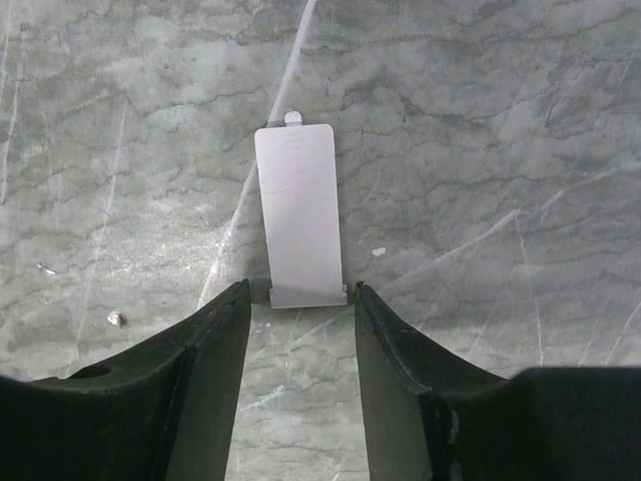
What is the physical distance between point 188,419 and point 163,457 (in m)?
0.012

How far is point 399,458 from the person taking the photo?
6.7 centimetres

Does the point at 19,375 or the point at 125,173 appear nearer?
the point at 125,173

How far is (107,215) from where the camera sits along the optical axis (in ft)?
0.472

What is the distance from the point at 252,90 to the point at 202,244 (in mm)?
53

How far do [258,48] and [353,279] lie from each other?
3.11 inches

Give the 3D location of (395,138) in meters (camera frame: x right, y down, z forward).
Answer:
(0.023, -0.031, 0.133)

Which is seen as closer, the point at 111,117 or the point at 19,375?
the point at 111,117

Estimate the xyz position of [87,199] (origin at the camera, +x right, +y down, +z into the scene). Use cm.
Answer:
(-7.7, -1.3, 14.2)

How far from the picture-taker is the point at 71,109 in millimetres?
132

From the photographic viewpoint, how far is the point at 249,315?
14.3cm

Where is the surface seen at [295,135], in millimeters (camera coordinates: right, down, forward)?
(-8, -32, 132)

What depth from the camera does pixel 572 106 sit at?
0.129 m

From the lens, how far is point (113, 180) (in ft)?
0.458

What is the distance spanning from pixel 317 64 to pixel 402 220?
2.17 inches

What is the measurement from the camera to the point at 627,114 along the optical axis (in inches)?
5.09

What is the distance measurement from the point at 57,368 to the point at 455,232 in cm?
15.7

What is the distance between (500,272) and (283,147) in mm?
84

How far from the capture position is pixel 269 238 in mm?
145

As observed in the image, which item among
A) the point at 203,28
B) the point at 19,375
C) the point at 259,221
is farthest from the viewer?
the point at 19,375

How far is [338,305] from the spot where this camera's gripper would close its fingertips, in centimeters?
1.4

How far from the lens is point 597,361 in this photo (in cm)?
16.1

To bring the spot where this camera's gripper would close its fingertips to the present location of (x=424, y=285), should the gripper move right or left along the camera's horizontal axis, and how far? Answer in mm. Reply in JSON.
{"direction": "right", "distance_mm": 43}

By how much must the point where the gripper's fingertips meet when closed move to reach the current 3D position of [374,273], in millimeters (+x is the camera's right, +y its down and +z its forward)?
(25, -7, 0)

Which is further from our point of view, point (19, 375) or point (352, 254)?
point (19, 375)

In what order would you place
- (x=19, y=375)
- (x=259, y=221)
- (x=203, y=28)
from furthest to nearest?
(x=19, y=375)
(x=259, y=221)
(x=203, y=28)

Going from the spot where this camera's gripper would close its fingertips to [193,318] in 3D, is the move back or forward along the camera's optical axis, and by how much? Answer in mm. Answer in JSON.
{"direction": "back", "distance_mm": 42}
